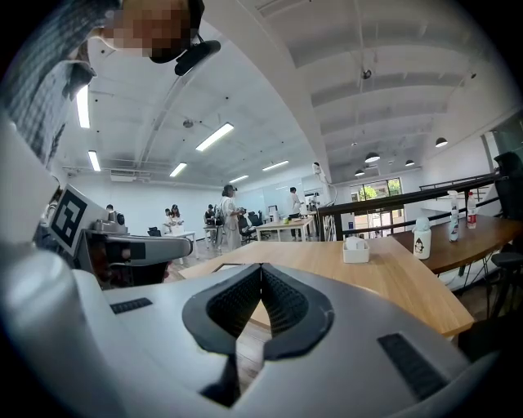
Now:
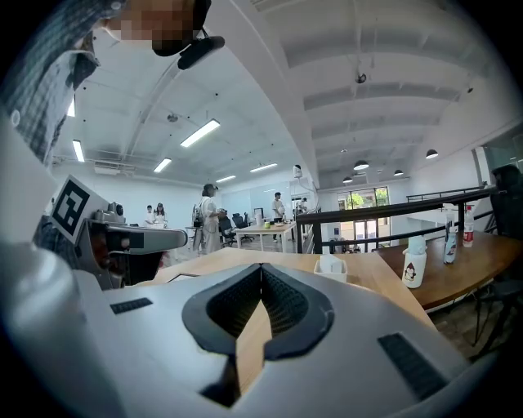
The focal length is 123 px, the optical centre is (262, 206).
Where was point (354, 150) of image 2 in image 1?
[364, 143]
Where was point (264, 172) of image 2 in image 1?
[276, 170]
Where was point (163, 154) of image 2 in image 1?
[177, 159]
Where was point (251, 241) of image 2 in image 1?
[267, 237]
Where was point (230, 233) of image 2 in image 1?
[248, 230]
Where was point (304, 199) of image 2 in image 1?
[316, 194]
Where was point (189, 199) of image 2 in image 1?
[204, 201]
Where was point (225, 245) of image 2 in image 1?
[243, 243]
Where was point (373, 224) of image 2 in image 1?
[387, 216]
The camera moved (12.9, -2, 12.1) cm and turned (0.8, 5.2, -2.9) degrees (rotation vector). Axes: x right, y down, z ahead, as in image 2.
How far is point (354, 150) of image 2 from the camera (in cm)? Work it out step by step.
In image 1: (364, 143)
Lens distortion: too large to triangulate
Estimated depth ≈ 439.2 cm
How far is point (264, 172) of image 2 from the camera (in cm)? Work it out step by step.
In image 1: (276, 170)
Lens distortion: small
Corrected for the turn = (276, 170) rotated by (-0.8, -5.2, 2.9) degrees = (266, 173)
Shift in x = 266 - 264 = 2 px, too small to triangulate
Estimated depth ≈ 580.6 cm
